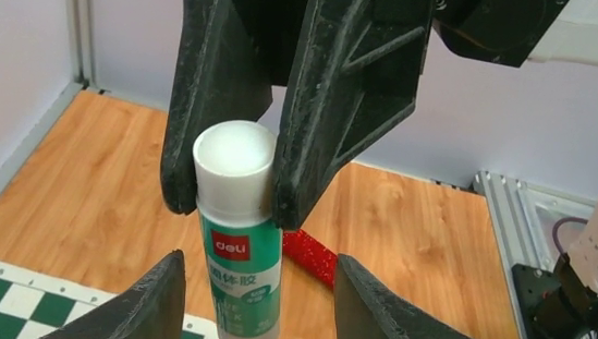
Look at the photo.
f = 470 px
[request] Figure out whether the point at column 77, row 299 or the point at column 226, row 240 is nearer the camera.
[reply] the point at column 226, row 240
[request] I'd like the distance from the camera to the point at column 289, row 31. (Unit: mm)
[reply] about 161 millimetres
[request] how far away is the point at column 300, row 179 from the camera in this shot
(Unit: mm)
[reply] about 92 millimetres
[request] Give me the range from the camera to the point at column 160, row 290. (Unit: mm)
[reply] about 104 millimetres
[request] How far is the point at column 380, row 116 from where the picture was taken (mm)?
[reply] about 144 millimetres
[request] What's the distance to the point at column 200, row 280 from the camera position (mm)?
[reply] about 564 millimetres
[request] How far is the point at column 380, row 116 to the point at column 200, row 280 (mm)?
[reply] about 470 millimetres
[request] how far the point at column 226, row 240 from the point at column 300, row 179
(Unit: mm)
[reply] about 23 millimetres
